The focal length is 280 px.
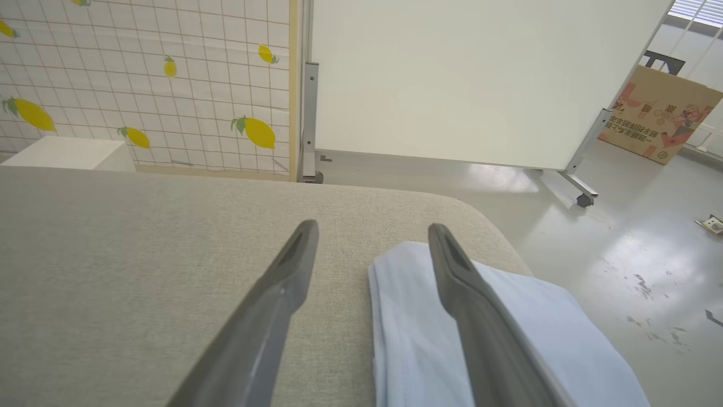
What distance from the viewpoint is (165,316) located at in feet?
0.63

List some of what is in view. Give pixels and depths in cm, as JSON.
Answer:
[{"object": "garment", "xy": [406, 316], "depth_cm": 19.5}, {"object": "cardboard box", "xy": [658, 116], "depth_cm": 162.1}]

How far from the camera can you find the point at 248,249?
0.26 metres

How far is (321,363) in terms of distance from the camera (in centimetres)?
18.5

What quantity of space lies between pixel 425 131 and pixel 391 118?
0.479ft

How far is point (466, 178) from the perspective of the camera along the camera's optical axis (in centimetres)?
119.4

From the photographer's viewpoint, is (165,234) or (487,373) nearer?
(487,373)

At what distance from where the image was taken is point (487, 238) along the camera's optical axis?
0.34 meters

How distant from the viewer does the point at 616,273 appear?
84.2cm

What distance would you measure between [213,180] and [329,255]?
0.19 m

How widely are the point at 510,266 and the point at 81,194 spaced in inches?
18.14

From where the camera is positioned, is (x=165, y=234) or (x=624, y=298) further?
(x=624, y=298)

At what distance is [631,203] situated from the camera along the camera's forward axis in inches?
47.53

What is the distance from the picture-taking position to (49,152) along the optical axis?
2.232 ft

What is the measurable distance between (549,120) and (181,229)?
1.27 metres

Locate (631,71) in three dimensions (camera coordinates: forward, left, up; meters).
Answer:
(0.987, -0.998, 0.485)

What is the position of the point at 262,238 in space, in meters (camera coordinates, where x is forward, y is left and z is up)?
(0.270, 0.096, -0.035)

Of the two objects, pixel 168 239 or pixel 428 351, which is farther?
pixel 168 239
